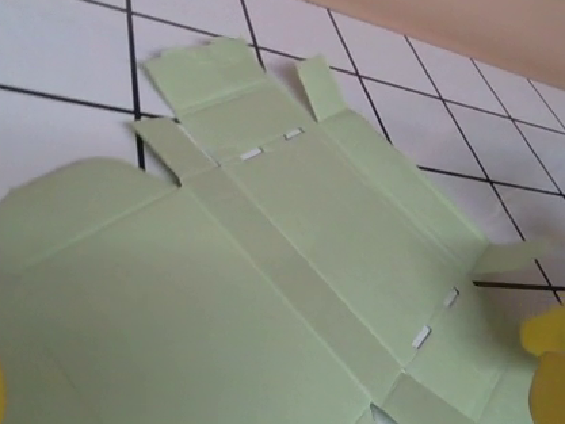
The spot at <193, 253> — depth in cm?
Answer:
Approximately 26.5 cm
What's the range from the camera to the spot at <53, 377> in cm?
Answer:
Approximately 20.0 cm
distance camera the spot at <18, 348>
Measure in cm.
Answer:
Approximately 20.0 cm
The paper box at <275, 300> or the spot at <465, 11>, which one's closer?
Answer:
The paper box at <275, 300>
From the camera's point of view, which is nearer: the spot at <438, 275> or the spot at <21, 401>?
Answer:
The spot at <21, 401>
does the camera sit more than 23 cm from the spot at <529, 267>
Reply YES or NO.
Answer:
YES
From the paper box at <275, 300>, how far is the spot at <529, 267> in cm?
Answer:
Approximately 22.5 cm
